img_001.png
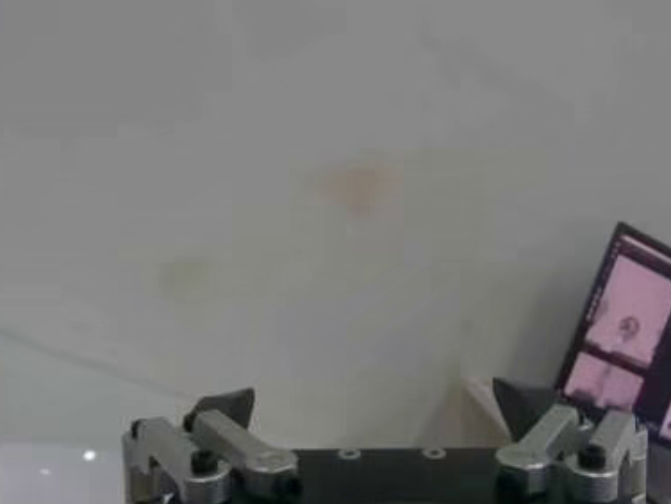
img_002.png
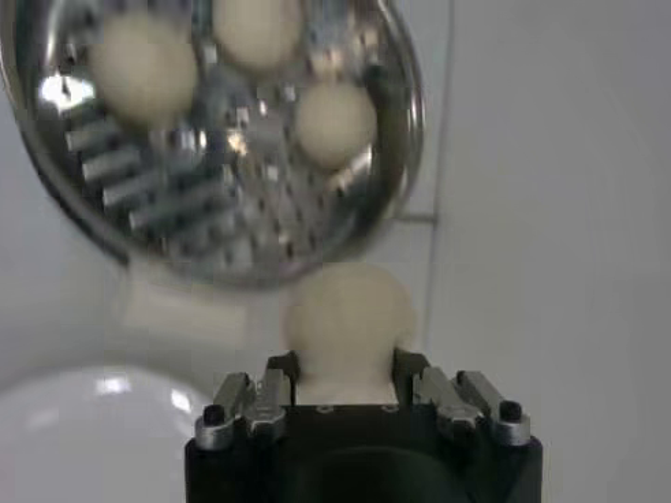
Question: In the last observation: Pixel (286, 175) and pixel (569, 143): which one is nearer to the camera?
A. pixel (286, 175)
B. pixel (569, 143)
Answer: A.

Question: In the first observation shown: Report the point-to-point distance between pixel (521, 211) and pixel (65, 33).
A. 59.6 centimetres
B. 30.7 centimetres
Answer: A.

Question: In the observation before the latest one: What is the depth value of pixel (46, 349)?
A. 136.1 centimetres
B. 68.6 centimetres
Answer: B.

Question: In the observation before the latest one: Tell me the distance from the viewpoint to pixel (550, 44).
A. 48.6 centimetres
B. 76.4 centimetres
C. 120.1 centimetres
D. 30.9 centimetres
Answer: B.

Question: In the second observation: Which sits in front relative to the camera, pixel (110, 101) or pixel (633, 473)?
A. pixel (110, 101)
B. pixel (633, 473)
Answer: A.

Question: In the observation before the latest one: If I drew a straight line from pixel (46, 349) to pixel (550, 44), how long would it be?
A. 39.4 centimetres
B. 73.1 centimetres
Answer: B.

